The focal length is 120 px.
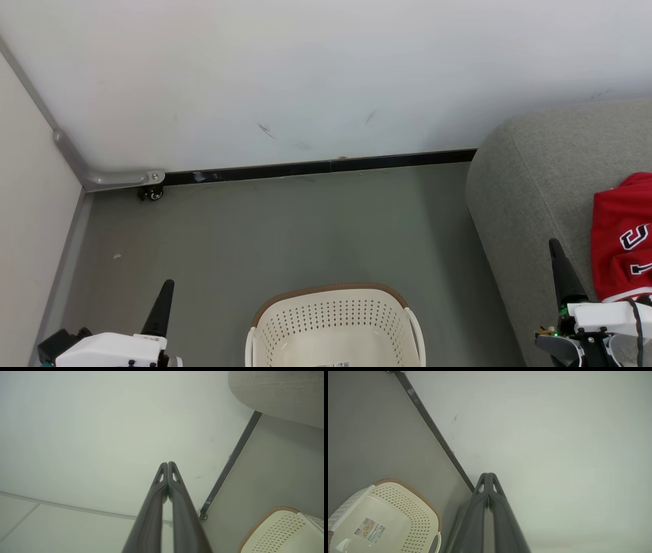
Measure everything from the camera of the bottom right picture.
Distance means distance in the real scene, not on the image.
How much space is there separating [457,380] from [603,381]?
44.3cm

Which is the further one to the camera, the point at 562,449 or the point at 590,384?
the point at 562,449

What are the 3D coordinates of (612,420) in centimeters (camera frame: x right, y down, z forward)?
(39.7, -15.2, 37.5)

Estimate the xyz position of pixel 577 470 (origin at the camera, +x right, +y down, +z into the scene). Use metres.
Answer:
(0.366, 0.012, 0.504)

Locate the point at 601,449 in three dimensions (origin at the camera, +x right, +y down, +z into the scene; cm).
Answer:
(40.8, -6.6, 43.1)

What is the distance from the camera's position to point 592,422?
389 millimetres

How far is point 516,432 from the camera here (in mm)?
464

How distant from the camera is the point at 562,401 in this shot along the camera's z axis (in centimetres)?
37.5

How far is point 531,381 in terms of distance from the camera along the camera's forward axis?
36.4cm

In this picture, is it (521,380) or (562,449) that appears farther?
(562,449)

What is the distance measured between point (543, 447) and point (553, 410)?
0.136 m

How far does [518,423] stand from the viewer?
0.444 meters

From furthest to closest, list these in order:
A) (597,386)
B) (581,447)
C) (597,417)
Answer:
(581,447)
(597,417)
(597,386)

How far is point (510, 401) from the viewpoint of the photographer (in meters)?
0.409

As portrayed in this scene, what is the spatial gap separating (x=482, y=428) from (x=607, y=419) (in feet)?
1.405

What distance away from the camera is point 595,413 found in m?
0.373

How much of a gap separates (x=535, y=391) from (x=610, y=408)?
237 millimetres

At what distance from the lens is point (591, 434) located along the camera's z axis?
1.348 feet

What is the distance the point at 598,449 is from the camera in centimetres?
43.4

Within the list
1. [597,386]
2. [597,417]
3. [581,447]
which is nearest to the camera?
[597,386]

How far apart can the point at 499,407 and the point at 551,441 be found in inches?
8.99

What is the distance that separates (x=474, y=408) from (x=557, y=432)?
0.315m
